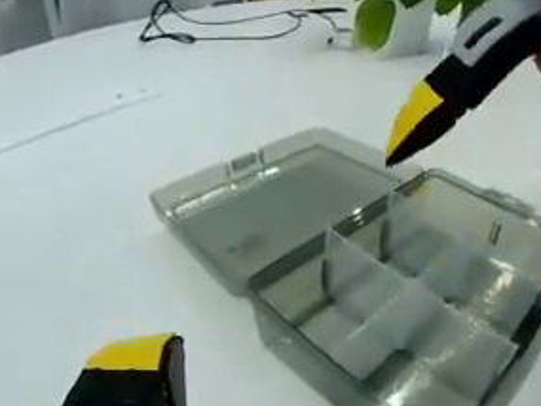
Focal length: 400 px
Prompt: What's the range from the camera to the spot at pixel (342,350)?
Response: About 20.1 centimetres.

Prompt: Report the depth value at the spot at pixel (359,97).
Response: About 48.5 centimetres.

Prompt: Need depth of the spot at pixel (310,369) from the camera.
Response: Maybe 19.4 centimetres.

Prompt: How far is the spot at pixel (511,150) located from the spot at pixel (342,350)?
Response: Around 30.5 centimetres, point to point.

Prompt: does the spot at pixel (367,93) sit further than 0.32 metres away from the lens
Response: yes

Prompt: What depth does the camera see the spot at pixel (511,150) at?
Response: Maybe 36.7 centimetres.

